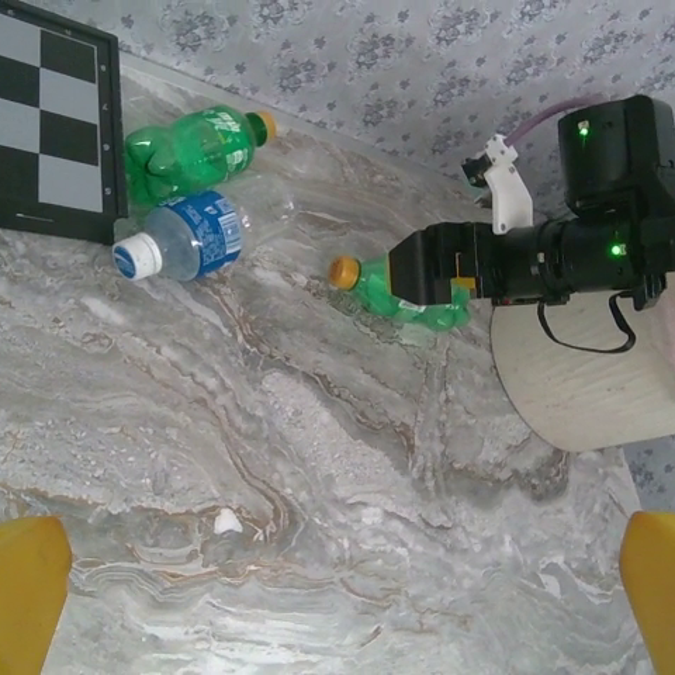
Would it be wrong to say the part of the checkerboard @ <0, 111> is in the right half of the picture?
yes
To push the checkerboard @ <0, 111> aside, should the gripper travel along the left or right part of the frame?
left
